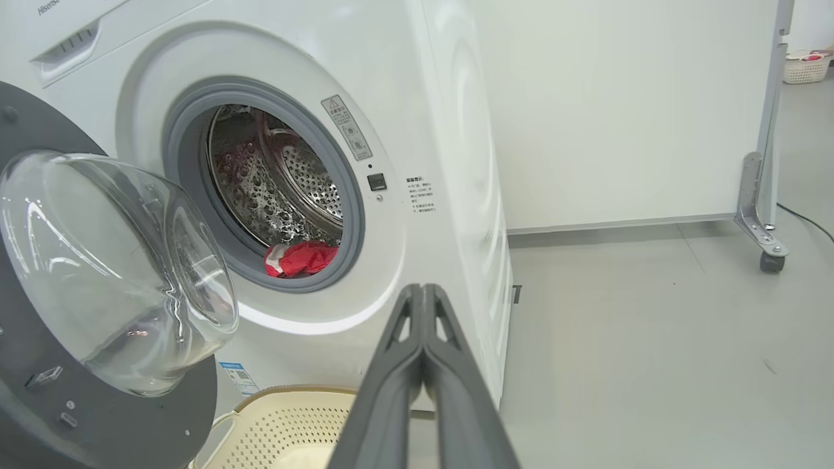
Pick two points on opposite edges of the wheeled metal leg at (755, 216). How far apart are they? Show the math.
Real size ≈ 23.8 cm
Edges: (743, 167), (770, 272)
Apparent size = √((770 − 743)² + (272 − 167)²) = 108 px
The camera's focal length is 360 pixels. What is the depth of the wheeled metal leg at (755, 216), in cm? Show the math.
Depth = focal length × real size ÷ apparent size = 360 × 23.8 ÷ 108 = 79.3 cm
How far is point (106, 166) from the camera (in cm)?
35.4
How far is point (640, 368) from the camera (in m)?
0.633
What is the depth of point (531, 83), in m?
0.813
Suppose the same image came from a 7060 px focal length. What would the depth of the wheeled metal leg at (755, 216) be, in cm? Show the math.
Depth = focal length × real size ÷ apparent size = 7060 × 23.8 ÷ 108 = 1555.8 cm
